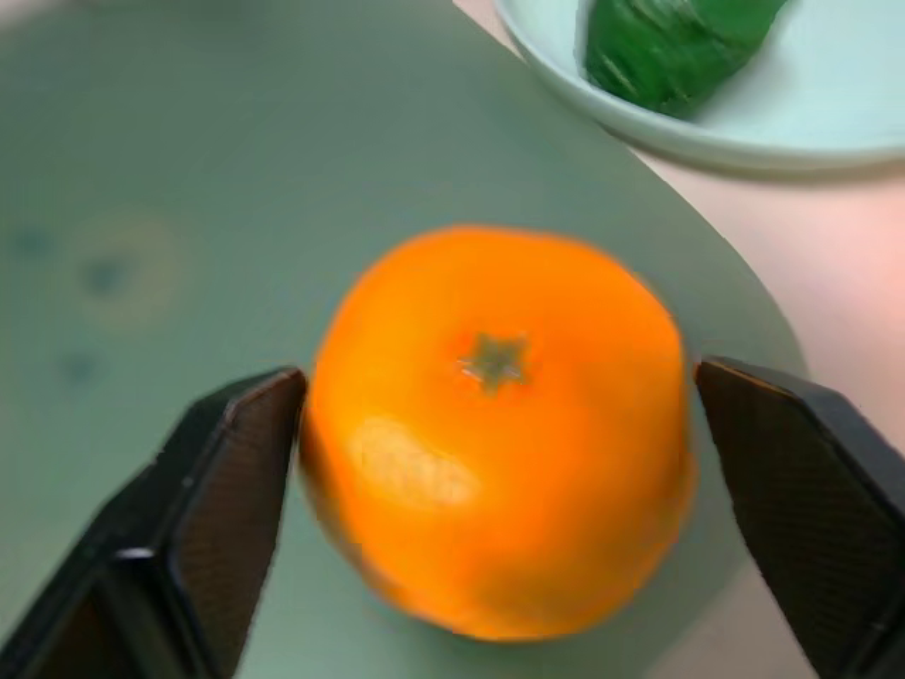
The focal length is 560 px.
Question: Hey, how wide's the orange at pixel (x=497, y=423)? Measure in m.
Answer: Roughly 0.059 m

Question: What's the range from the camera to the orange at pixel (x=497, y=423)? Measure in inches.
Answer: Roughly 3.2 in

